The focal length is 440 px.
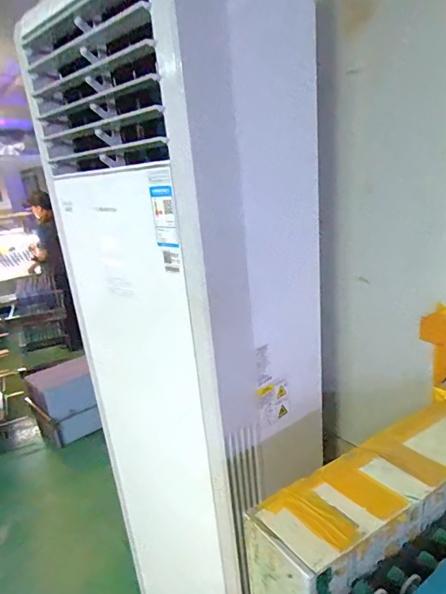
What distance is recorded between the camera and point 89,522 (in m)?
2.028

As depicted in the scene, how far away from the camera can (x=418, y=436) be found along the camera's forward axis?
0.763 meters

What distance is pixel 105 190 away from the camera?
0.991 m

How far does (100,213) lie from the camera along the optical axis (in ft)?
3.357

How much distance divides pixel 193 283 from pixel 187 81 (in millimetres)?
331

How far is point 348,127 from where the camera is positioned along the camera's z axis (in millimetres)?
967

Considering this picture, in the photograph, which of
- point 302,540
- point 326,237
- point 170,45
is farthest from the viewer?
point 326,237

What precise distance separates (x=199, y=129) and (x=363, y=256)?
0.530 meters

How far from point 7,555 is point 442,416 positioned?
2043mm

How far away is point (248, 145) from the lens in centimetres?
82.6

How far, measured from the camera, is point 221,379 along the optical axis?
89.7 cm

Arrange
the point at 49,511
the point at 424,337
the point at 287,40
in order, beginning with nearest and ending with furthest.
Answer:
the point at 287,40
the point at 424,337
the point at 49,511

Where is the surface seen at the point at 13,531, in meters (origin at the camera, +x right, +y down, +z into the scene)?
(-1.022, 1.145, 2.040)

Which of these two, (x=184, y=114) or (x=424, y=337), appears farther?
(x=424, y=337)

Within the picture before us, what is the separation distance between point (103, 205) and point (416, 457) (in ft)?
2.657

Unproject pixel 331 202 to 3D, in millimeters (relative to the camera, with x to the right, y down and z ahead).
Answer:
(254, -217, 1055)

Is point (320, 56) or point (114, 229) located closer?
point (320, 56)

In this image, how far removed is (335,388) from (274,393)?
0.300 metres

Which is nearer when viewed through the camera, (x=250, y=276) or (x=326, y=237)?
(x=250, y=276)

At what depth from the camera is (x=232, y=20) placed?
75.9 centimetres

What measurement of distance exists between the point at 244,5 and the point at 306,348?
2.213 feet

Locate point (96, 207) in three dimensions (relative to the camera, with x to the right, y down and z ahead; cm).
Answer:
(-28.9, -20.0, 103.2)

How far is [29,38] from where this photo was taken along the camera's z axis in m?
0.963
